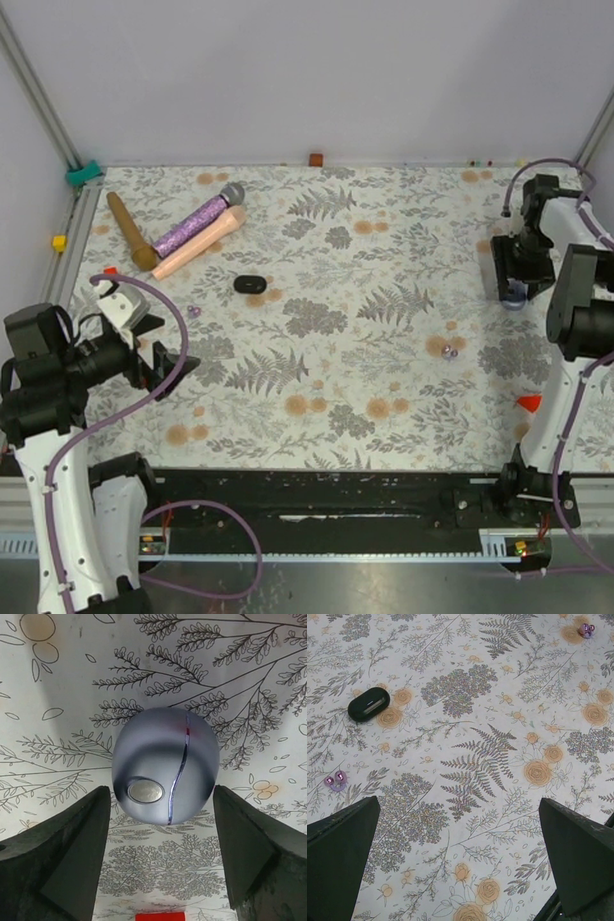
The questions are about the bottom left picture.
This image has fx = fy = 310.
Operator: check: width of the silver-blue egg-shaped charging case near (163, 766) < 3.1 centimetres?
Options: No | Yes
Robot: No
